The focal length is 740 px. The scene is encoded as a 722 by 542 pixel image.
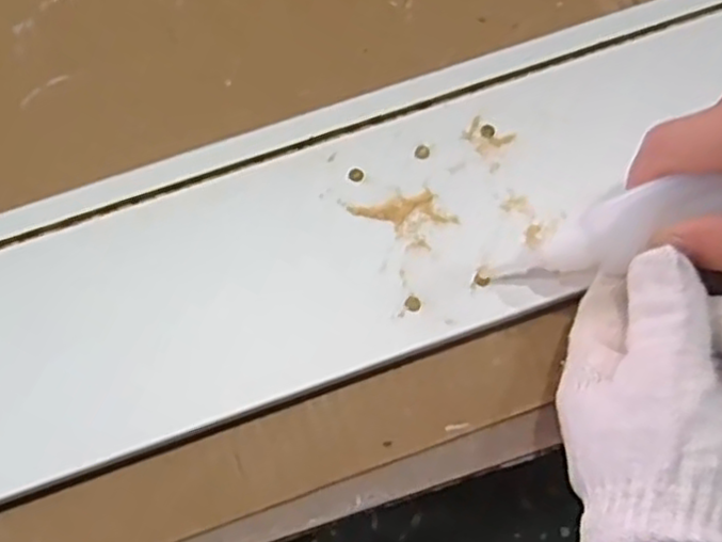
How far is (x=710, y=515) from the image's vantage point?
232mm

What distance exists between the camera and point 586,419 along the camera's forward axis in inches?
10.41

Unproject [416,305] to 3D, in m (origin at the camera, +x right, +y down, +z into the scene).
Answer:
(0.021, 0.016, 0.313)

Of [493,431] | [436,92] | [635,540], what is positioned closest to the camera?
[635,540]

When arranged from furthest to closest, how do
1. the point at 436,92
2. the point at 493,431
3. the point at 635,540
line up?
1. the point at 436,92
2. the point at 493,431
3. the point at 635,540

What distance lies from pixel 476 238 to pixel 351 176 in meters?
0.060

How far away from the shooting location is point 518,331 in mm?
329

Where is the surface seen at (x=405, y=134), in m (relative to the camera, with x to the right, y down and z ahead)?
(0.018, -0.060, 0.341)

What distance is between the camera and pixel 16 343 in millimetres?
292

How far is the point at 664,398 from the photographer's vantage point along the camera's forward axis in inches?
9.74

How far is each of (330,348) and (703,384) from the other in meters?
0.134

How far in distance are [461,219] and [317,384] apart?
0.315ft

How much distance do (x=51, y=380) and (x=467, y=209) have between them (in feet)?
0.631

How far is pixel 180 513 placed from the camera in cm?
28.7

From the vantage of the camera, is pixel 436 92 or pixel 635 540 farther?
pixel 436 92

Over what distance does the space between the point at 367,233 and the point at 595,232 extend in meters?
0.090

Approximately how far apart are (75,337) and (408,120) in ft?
0.580

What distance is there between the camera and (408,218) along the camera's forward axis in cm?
32.8

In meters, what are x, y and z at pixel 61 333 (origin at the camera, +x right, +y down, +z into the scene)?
(-0.128, 0.027, 0.298)

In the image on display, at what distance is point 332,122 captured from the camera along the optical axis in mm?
340

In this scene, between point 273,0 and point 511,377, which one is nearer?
point 511,377

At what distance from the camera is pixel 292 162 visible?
33.0cm
